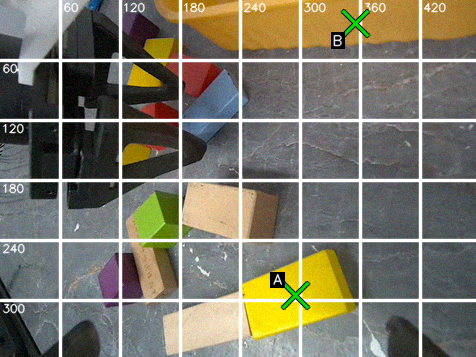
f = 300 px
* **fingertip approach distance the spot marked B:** 106 millimeters
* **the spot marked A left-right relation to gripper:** right
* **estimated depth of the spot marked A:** 164 millimeters
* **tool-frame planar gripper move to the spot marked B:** right 57 millimeters, then up 80 millimeters
